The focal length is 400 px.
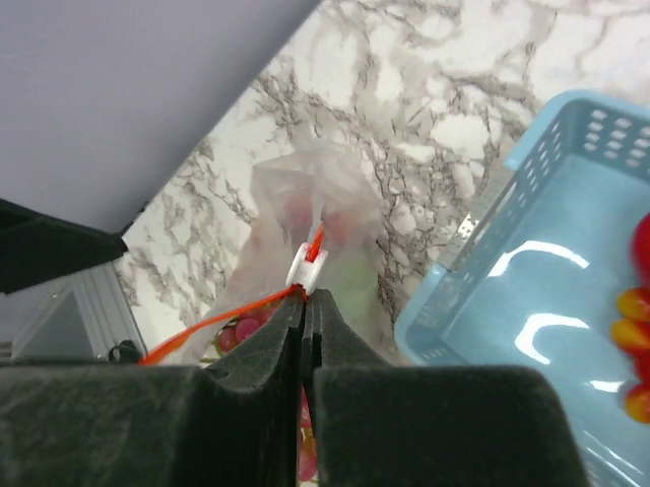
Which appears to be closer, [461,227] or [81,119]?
[461,227]

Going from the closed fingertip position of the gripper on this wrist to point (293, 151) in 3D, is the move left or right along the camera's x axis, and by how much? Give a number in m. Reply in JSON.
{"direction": "left", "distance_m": 0.033}

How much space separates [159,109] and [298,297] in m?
0.483

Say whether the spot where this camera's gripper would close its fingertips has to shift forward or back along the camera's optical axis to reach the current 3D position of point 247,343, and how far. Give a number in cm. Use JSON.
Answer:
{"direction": "back", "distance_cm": 5.7}

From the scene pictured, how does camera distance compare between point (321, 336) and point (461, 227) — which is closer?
point (321, 336)

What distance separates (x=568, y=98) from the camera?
0.258m

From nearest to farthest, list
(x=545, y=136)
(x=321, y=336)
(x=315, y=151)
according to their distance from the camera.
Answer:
(x=321, y=336), (x=545, y=136), (x=315, y=151)

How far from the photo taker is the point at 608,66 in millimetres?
325

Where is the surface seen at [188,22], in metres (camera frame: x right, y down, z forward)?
(-0.160, -0.258, 0.458)

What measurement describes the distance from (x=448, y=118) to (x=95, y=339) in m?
0.557

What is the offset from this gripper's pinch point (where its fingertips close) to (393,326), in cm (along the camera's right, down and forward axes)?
(6.8, 5.6, 22.1)

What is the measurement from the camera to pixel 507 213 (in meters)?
0.297

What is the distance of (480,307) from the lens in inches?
13.23

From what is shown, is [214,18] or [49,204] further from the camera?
[49,204]

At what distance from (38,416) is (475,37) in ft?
1.467

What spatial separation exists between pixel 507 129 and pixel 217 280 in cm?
35.3

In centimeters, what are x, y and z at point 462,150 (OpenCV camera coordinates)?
(12.6, -8.8, 37.0)

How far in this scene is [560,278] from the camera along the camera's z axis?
0.310 metres

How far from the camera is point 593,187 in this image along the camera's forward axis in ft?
1.021

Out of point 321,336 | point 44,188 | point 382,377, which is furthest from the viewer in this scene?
point 44,188

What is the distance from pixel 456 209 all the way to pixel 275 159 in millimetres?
217

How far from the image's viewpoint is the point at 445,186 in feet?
1.219

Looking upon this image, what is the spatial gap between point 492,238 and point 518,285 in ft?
0.171

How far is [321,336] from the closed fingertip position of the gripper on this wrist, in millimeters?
54

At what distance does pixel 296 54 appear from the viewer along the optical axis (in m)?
0.494

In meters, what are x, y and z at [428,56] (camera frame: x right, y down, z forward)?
(0.103, -0.193, 0.406)

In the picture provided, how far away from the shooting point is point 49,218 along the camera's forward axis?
0.209 meters
